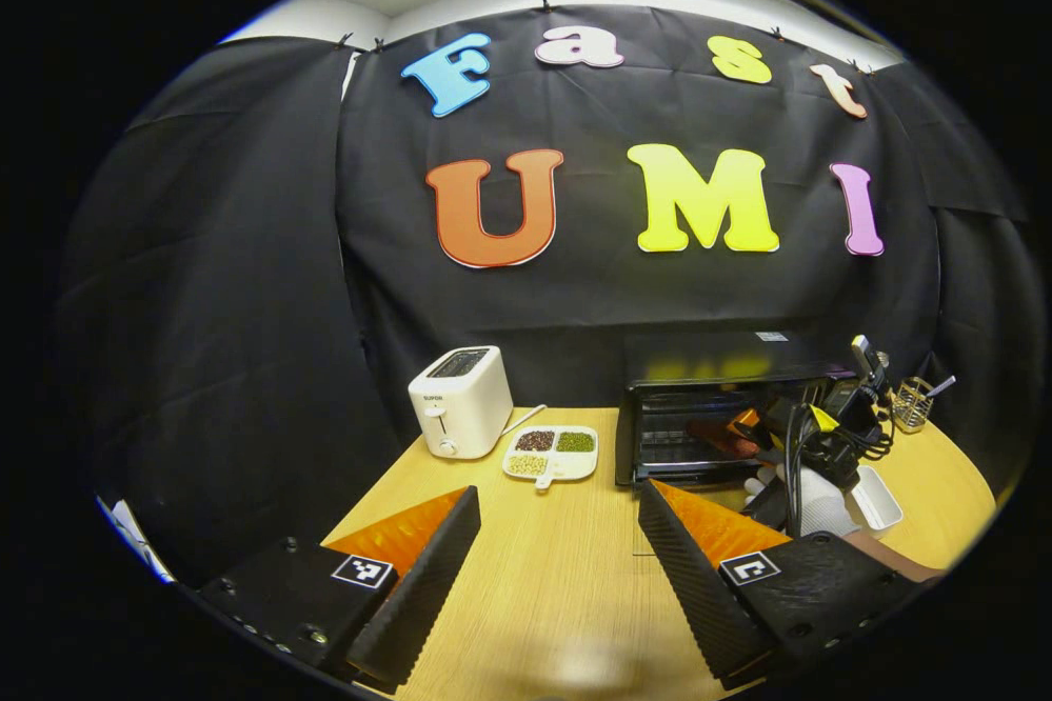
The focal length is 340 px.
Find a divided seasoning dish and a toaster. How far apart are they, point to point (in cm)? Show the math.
Divided seasoning dish: pixel (553, 451), depth ≈ 53.5 cm
Toaster: pixel (460, 387), depth ≈ 49.3 cm
Gap in the image plane ≈ 18.8 cm
Depth gap = 53.5 - 49.3 = 4.2 cm
Total distance = √(gap in the image plane² + depth gap²) = √(18.8² + 4.2²) = 19.3 cm
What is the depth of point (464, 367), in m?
0.557
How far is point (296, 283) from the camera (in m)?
0.519
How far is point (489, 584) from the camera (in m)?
0.290
